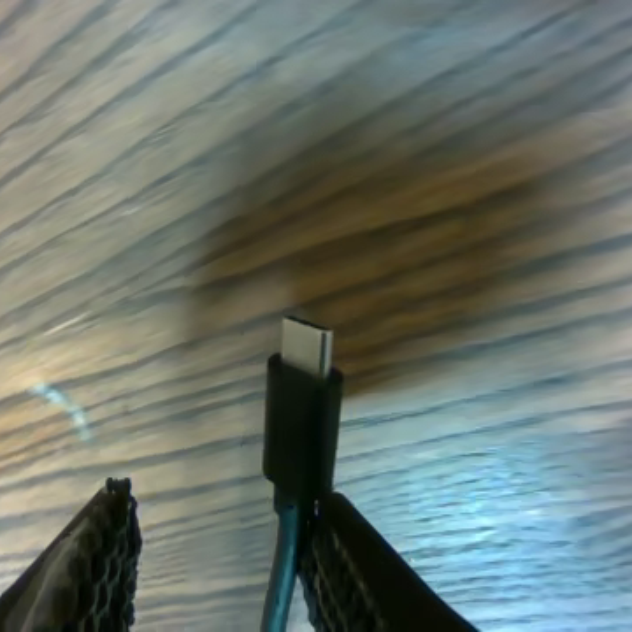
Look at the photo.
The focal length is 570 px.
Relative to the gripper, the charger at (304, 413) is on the right.
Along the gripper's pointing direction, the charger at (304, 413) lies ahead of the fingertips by 0.5 inches.
